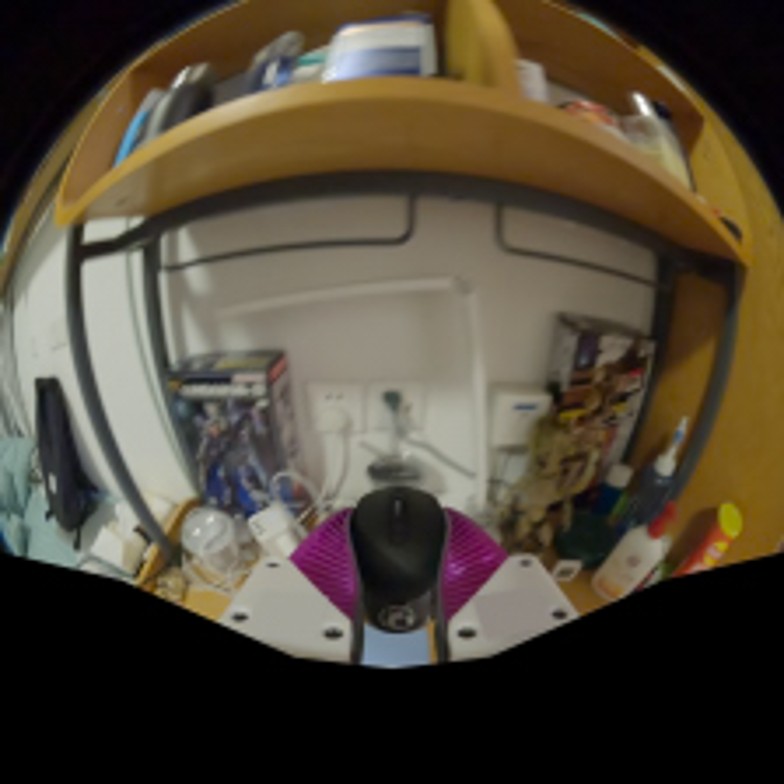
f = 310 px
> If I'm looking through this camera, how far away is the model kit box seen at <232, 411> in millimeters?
around 398 millimeters
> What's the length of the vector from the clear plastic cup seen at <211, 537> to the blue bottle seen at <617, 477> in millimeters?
around 681 millimeters
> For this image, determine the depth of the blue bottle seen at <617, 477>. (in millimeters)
around 415 millimeters
